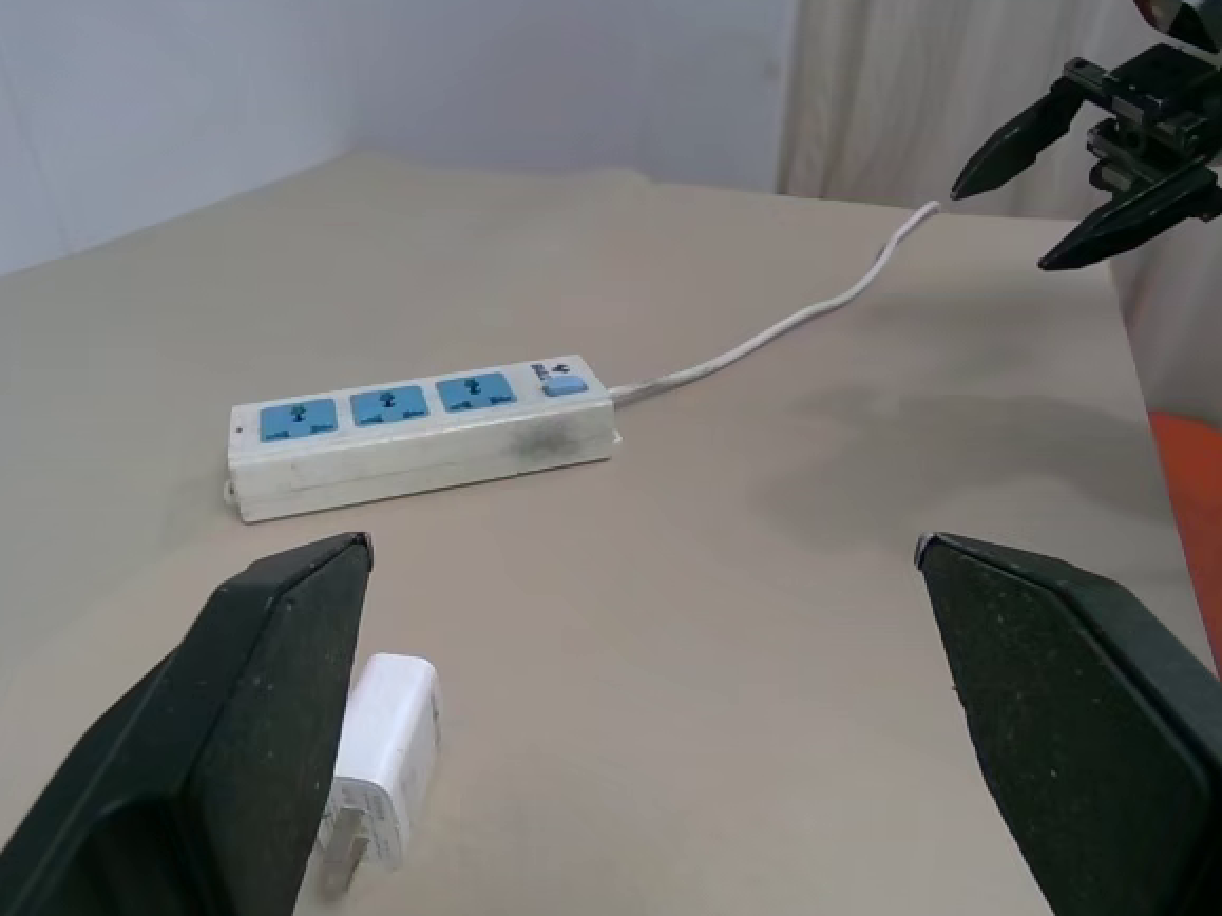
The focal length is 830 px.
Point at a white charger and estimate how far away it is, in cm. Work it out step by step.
Position in the image: (389, 733)
Endpoints: (364, 856), (409, 657)
Size in the image = sqrt((409 - 364)**2 + (856 - 657)**2) = 204 px
Real size ~ 5.7 cm
Distance = focal length * real size / size in the image = 830 * 5.7 / 204 = 23.2 cm
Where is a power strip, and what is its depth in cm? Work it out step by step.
Position in the image: (338, 448)
Endpoints: (228, 466), (611, 403)
Size in the image = sqrt((611 - 228)**2 + (466 - 403)**2) = 388 px
Real size ~ 17.4 cm
Distance = focal length * real size / size in the image = 830 * 17.4 / 388 = 37.2 cm
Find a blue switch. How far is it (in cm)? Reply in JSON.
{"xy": [558, 385], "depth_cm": 40.2}
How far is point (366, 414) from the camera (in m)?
0.384
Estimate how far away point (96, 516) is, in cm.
38.3
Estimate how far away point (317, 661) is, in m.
0.085
